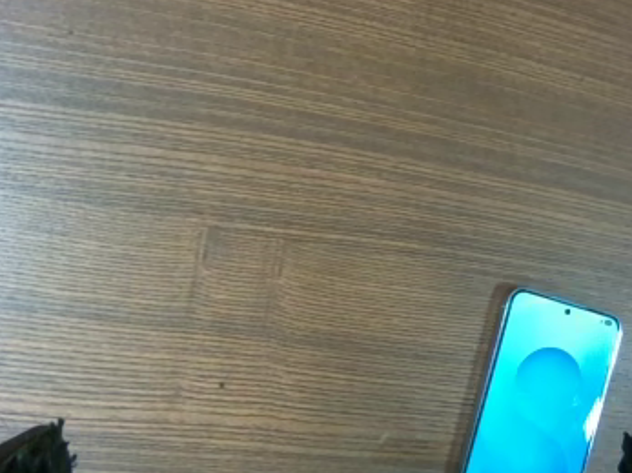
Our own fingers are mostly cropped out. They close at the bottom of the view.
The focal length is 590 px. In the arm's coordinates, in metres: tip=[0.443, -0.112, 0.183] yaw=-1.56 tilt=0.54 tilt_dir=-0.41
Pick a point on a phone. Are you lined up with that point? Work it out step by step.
Phone: at (558, 342)
Where the gripper would land: (259, 334)
Gap right in the image ≈ 0.157 m
Gap up in the image ≈ -0.006 m
Image right, in the arm's axes = (cos(yaw), sin(yaw)) = (cos(-1.56), sin(-1.56)) = (0.011, -1.000)
Image up, in the arm's axes = (-sin(yaw), cos(yaw)) = (1.000, 0.011)
Move = gap right · image right + gap up · image up = 0.157 · (0.011, -1.000) + (-0.006) · (1.000, 0.011) = (-0.004, -0.157) m
Goal = tip + move = (0.443, -0.112) + (-0.004, -0.157) = (0.439, -0.269) m
Distance to move = √((-0.004)² + (-0.157)²) = 0.157 m
Lined up (within 0.02 m)? 0.157 ≥ 0.02, so no
